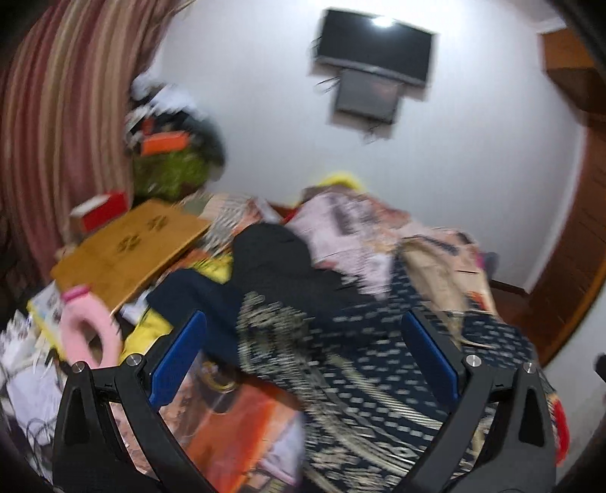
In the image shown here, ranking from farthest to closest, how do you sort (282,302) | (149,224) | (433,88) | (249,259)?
(433,88) → (149,224) → (249,259) → (282,302)

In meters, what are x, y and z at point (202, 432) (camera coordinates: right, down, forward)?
(-0.147, 0.274, 0.233)

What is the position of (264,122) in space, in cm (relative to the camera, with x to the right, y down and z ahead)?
(-26.2, -82.3, 140.1)

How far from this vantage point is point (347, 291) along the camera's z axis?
0.49m

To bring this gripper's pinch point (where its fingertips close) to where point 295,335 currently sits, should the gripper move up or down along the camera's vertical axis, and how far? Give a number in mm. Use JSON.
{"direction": "down", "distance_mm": 105}

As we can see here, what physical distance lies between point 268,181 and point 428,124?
1172 mm

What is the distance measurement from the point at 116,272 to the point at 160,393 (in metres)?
0.59

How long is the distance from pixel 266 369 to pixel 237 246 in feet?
0.79

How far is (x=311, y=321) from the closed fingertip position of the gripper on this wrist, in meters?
0.23

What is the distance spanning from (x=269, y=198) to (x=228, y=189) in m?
0.34

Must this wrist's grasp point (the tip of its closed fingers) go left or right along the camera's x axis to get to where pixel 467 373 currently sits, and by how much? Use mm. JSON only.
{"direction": "right", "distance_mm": 63}

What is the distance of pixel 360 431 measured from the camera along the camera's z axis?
8.52 inches

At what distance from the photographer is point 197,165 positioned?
55.85 inches

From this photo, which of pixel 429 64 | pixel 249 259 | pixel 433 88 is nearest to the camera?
pixel 249 259

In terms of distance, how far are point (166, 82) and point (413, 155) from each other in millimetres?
1986

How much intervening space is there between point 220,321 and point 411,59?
1.60 m

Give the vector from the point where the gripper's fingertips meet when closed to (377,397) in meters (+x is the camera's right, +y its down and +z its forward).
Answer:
(0.103, 0.176, 0.130)

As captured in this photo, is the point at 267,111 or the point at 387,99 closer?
the point at 387,99

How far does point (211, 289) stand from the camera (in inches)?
15.20

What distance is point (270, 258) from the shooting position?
436 millimetres

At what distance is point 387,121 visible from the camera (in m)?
1.20

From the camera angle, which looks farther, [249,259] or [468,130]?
[468,130]

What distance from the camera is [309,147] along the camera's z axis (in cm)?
143.8

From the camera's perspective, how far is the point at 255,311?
1.153 feet

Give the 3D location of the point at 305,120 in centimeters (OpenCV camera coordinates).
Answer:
(1.3, -80.6, 135.2)

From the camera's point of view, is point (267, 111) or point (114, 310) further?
point (267, 111)

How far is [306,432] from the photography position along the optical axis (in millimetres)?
242
